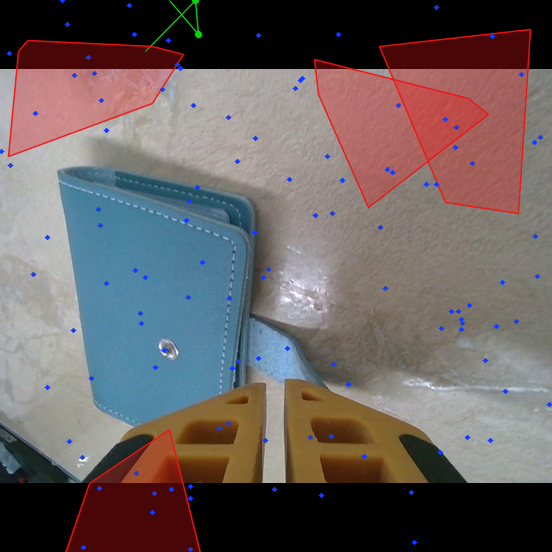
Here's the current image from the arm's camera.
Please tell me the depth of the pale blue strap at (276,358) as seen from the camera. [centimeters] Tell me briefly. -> The camera is 11.6 cm from the pale blue strap at (276,358).
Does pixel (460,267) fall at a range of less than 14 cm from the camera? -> Yes.
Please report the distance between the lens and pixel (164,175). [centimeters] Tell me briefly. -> Roughly 11.3 cm from the viewpoint.
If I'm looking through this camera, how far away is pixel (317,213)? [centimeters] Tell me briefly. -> Estimated at 9.1 cm.
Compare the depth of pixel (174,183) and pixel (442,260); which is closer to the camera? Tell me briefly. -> Going with pixel (442,260).
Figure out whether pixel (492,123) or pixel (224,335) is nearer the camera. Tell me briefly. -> Pixel (492,123), it seems.
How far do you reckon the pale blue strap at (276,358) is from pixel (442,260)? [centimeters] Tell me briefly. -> Around 6.2 cm, point to point.
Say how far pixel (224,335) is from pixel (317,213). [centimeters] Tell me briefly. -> Roughly 4.7 cm in a straight line.
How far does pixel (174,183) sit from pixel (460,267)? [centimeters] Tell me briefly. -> It comes to 8.5 cm.
